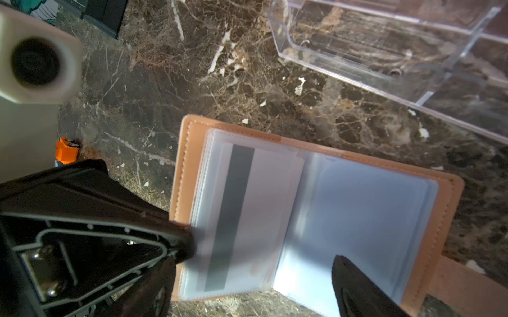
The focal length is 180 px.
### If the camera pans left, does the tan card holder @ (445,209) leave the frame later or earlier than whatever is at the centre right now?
earlier

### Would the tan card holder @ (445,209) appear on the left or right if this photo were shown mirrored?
left

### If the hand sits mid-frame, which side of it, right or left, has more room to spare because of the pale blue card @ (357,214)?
left

